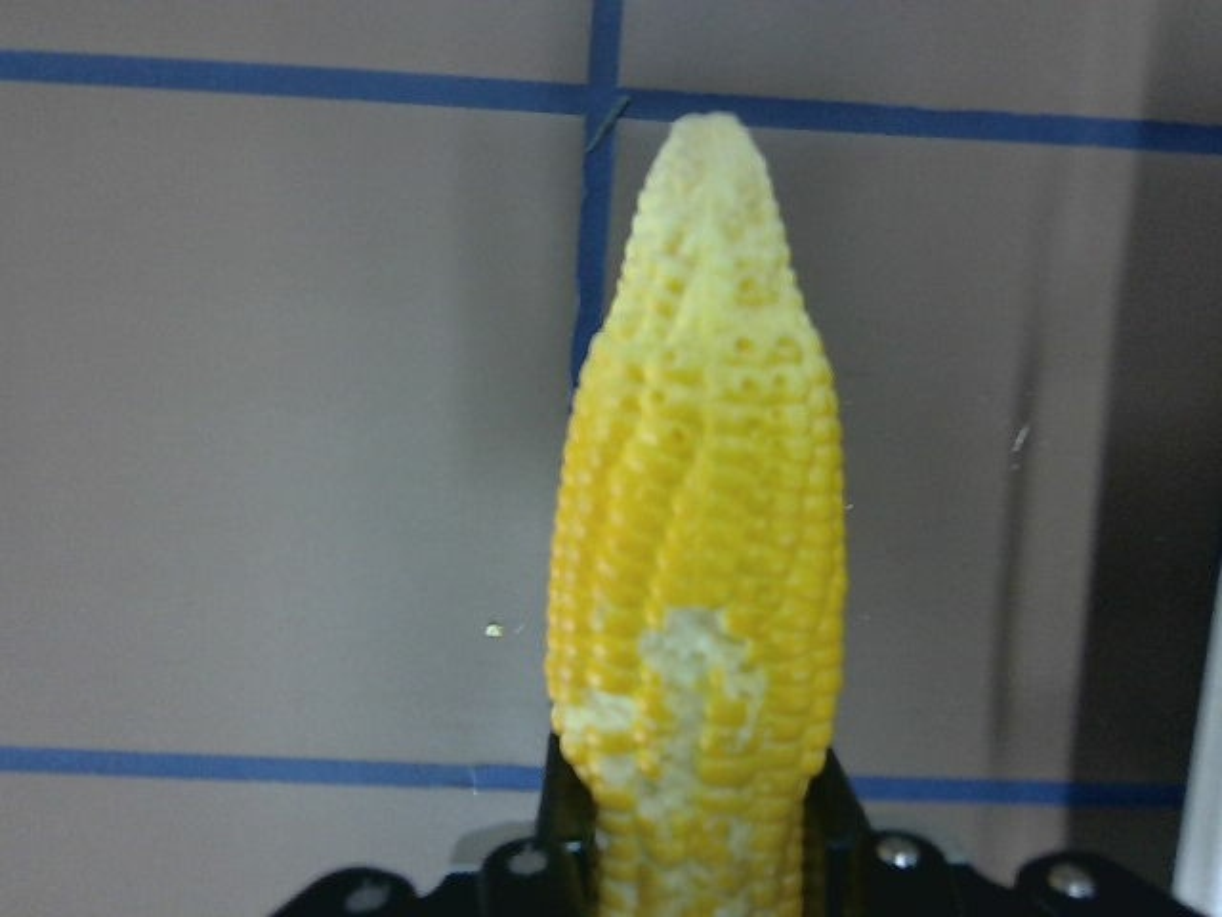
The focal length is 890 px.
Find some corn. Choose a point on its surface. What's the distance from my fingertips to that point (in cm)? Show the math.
Where the fingertips would meet: at (684, 779), depth ≈ 16.0 cm
Corn: at (697, 591), depth ≈ 11.7 cm
Forward = object depth - fingertip depth = 11.7 - 16.0 = -4.3 cm
Right of the fingertips ≈ -0.2 cm
Down from the fingertips ≈ -4.0 cm
Straight-line distance = √(forward² + right² + down²) = √((-4.3)² + (-0.2)² + (-4.0)²) = 5.9 cm
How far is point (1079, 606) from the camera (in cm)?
34.1
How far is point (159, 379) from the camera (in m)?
0.324
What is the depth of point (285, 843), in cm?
34.9
